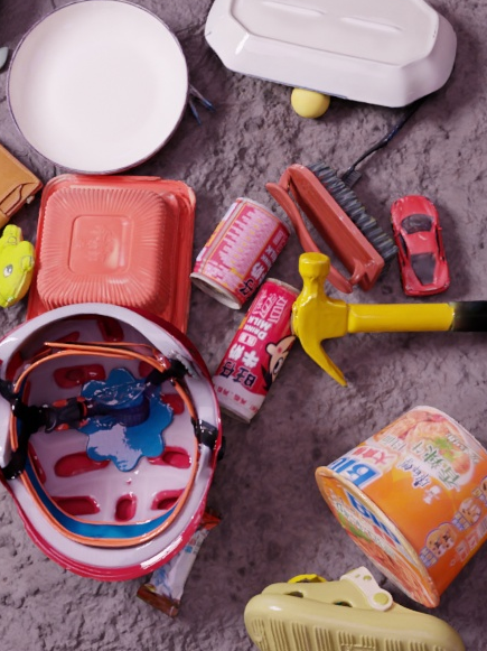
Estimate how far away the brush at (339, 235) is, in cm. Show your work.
Edges: (284, 170), (377, 280)
Physical size parallel to the image plane ~ 14.2 cm
Apparent size = sqrt((377 - 284)**2 + (280 - 170)**2) = 144 px
Focal length ~ 1030 px
Distance = focal length * physical size / apparent size = 1030 * 14.2 / 144 = 101.6 cm
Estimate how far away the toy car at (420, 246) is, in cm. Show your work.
Edges: (410, 194), (429, 295)
Physical size parallel to the image plane ~ 10.2 cm
Apparent size = sqrt((429 - 410)**2 + (295 - 194)**2) = 103 px
Distance = focal length * physical size / apparent size = 1030 * 10.2 / 103 = 102.0 cm
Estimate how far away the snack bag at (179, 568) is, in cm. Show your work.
Edges: (208, 507), (153, 608)
Physical size parallel to the image plane ~ 10.6 cm
Apparent size = sqrt((208 - 153)**2 + (608 - 507)**2) = 115 px
Distance = focal length * physical size / apparent size = 1030 * 10.6 / 115 = 94.9 cm
